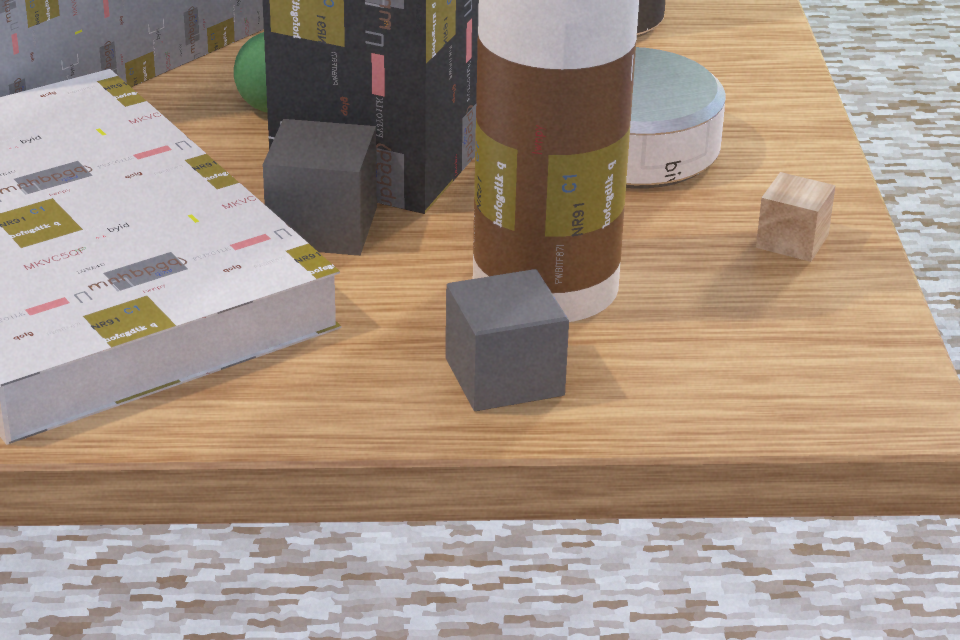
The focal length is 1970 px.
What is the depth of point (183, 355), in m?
0.771
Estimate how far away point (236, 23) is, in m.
1.024
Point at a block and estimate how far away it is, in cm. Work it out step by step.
Location: (795, 216)
Endpoints: (785, 254), (804, 178)
Span in the image = √((804 − 785)² + (254 − 178)²) = 78 px
Actual span ≈ 3.5 cm
Distance = focal length × actual span ÷ span in the image = 1970 × 3.5 ÷ 78 = 88.4 cm
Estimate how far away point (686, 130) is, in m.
0.896
